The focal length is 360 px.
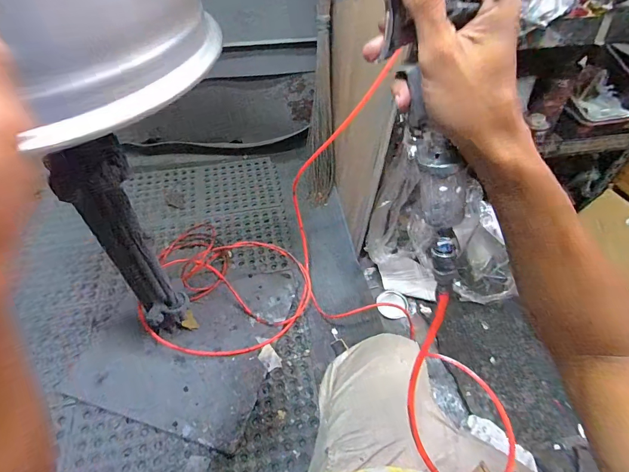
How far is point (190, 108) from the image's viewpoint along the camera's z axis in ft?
4.516

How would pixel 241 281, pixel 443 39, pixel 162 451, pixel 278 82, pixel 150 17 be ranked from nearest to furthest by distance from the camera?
1. pixel 443 39
2. pixel 150 17
3. pixel 162 451
4. pixel 241 281
5. pixel 278 82

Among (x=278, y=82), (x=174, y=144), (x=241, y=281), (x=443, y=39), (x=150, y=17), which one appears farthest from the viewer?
(x=174, y=144)

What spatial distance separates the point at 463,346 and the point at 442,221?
0.830 meters

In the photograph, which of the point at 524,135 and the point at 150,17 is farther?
the point at 150,17

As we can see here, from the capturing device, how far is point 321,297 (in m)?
1.095

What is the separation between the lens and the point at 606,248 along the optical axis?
1.119m

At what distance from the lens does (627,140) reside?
961 mm

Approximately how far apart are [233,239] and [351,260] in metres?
0.418

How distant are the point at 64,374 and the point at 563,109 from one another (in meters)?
1.484

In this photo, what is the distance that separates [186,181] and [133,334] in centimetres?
64.1

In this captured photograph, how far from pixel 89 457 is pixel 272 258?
68.1 cm

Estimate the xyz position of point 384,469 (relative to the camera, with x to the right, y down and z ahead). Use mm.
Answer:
(106, 352, 538)

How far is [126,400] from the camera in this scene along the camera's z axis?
2.923 feet

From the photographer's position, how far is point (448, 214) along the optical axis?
0.982ft

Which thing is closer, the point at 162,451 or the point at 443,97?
the point at 443,97

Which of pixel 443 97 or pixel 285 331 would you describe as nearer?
pixel 443 97

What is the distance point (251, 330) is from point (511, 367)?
70.6 centimetres

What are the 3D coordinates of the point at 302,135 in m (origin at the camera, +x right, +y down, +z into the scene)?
(-0.048, -0.397, 1.404)

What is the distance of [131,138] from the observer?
1359 millimetres

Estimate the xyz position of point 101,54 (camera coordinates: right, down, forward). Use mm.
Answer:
(-215, -183, 358)

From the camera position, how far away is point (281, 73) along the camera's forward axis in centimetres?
127.7

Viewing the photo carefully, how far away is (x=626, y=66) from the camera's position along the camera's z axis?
977 millimetres
